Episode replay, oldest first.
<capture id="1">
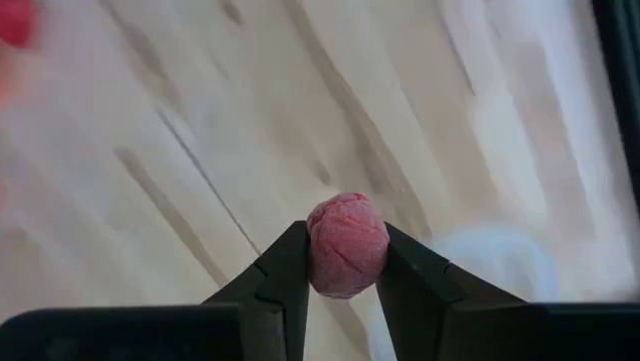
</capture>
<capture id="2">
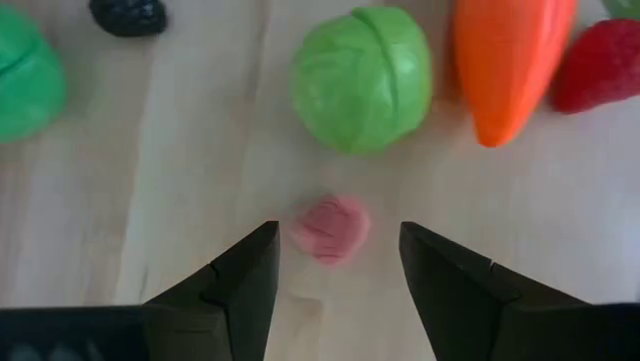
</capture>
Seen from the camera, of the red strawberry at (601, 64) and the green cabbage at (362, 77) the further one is the red strawberry.
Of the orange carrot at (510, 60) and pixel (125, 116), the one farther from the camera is pixel (125, 116).
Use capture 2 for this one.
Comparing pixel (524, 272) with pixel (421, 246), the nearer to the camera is pixel (421, 246).
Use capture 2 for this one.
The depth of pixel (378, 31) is 101 millimeters.
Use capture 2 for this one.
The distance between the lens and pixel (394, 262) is 140 millimeters.
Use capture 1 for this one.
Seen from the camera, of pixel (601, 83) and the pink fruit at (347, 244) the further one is pixel (601, 83).
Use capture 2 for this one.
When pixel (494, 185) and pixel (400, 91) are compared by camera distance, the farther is pixel (494, 185).
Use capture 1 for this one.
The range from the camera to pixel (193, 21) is 233 millimeters.
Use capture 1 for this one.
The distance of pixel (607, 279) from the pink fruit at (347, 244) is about 441 millimeters.
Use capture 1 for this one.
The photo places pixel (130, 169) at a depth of 248 millimeters.
